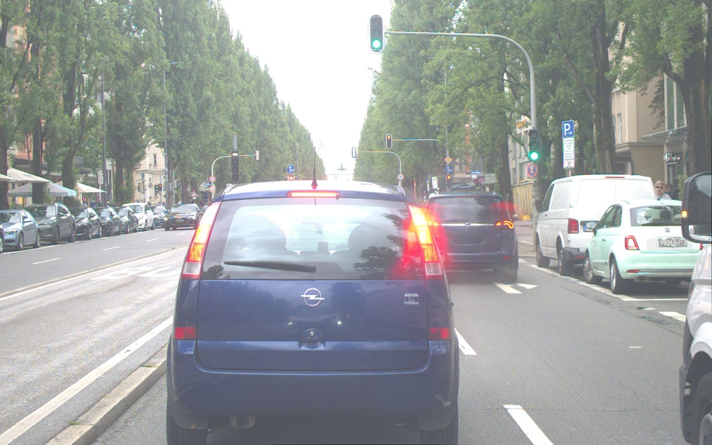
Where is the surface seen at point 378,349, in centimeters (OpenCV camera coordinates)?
(13, 70, 681)

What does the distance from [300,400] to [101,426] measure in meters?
1.77

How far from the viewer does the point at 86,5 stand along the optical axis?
2738 inches

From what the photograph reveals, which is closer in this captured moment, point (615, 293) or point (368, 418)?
point (368, 418)

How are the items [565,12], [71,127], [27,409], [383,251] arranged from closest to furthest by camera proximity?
[383,251] → [27,409] → [565,12] → [71,127]

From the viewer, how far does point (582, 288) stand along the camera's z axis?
21.3 metres

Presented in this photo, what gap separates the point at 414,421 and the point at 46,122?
64935 millimetres

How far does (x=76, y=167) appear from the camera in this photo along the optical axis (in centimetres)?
7667

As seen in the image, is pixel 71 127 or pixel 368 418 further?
pixel 71 127

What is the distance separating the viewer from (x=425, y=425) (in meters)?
7.43

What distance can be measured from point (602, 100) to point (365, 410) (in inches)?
1632

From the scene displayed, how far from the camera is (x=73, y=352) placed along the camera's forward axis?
11722 mm

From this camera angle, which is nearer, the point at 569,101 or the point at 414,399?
the point at 414,399

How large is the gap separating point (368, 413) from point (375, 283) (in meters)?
0.69

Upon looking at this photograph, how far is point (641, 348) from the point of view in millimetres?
13081

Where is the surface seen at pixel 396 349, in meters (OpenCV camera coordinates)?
(0.23, 0.70, 6.80)

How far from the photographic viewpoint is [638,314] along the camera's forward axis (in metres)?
16.8

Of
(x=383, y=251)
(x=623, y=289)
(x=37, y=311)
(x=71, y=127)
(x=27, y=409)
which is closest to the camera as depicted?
(x=383, y=251)

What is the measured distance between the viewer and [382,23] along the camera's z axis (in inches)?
1321

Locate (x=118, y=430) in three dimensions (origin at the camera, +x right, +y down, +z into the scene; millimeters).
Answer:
(-1511, 1358, 8180)

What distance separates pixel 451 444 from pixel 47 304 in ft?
36.3

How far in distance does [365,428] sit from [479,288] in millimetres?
14738

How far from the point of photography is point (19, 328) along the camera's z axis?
1389 centimetres
